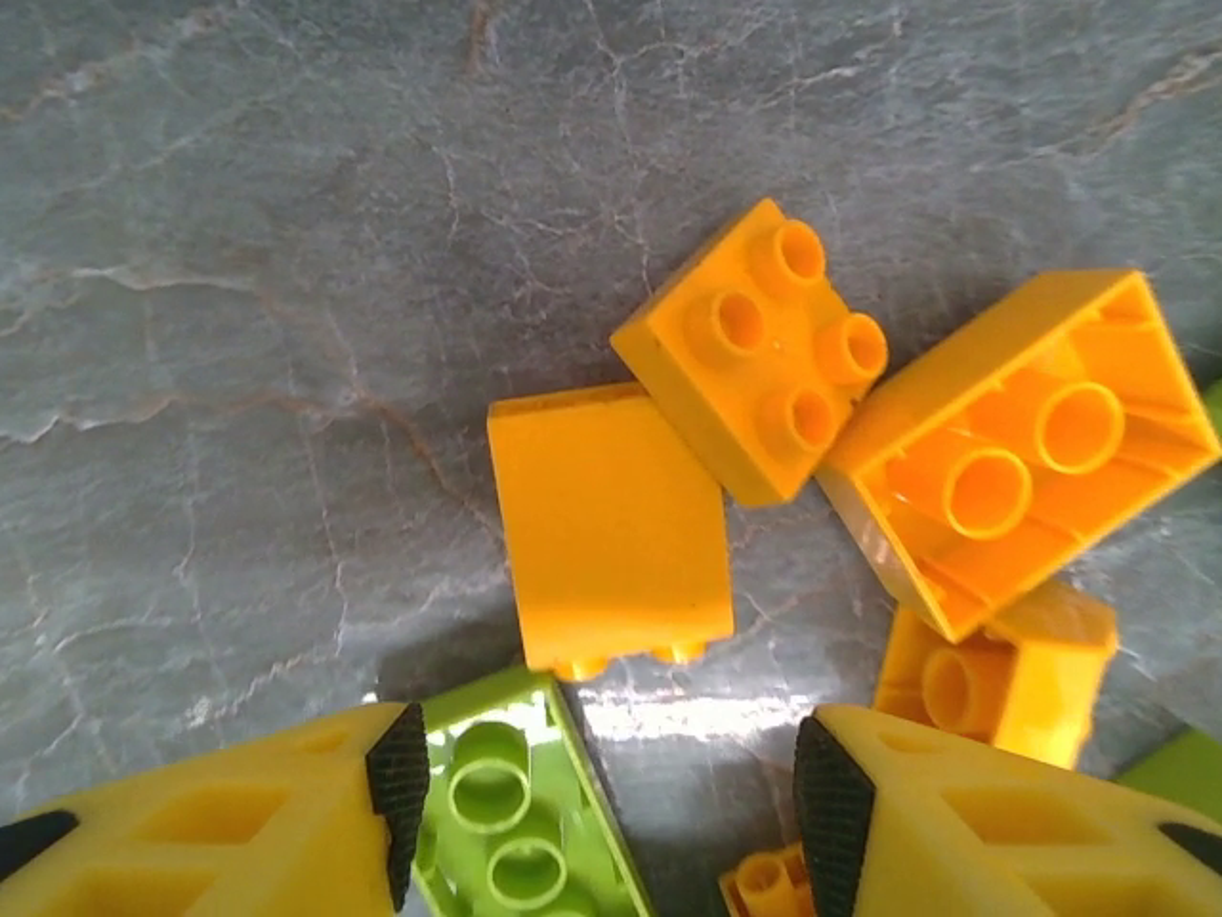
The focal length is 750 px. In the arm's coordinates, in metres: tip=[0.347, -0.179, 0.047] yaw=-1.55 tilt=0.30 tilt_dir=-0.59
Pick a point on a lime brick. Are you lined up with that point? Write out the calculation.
Lime brick: at (506, 822)
Where the gripper would land: (591, 670)
Gap right in the image ~ -0.014 m
Gap up in the image ~ -0.027 m
Image right, in the arm's axes = (cos(yaw), sin(yaw)) = (cos(-1.55), sin(-1.55)) = (0.021, -1.000)
Image up, in the arm's axes = (-sin(yaw), cos(yaw)) = (1.000, 0.021)
Move = gap right * image right + gap up * image up = -0.014 * (0.021, -1.000) + (-0.027) * (1.000, 0.021) = (-0.027, 0.013) m
New position = tip + move = (0.347, -0.179) + (-0.027, 0.013) = (0.320, -0.166) m
Distance to move = sqrt((-0.027)**2 + 0.013**2) = 0.030 m
Lined up (within 0.02 m)? 0.030 >= 0.02, so no
